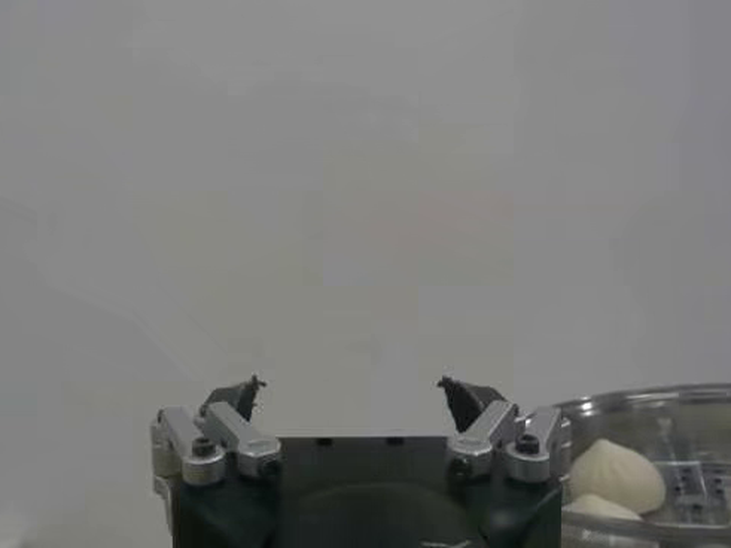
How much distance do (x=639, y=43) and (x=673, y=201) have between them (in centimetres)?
21.9

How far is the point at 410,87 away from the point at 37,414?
67.6 cm

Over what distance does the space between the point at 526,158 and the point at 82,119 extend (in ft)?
1.98

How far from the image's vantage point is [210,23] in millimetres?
641

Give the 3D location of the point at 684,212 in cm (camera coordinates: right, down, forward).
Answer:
(43.3, -8.4, 70.2)

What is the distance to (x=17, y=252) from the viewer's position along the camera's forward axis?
0.63 m

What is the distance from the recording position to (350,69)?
65.8cm

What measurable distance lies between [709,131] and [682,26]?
147 mm

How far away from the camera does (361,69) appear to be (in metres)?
0.66

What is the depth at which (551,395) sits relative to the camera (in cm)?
68.7

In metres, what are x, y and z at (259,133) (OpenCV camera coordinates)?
(-0.143, -0.189, 0.650)

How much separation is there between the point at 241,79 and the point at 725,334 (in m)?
0.74

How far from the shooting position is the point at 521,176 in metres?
0.68

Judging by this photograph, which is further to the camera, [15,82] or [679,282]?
[679,282]

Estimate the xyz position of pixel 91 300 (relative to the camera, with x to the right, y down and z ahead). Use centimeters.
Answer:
(-37.4, 3.5, 63.7)

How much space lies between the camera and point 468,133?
26.52 inches

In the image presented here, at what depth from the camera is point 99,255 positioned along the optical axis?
0.64m

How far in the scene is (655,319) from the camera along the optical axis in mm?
698

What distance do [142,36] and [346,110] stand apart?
29.2 cm
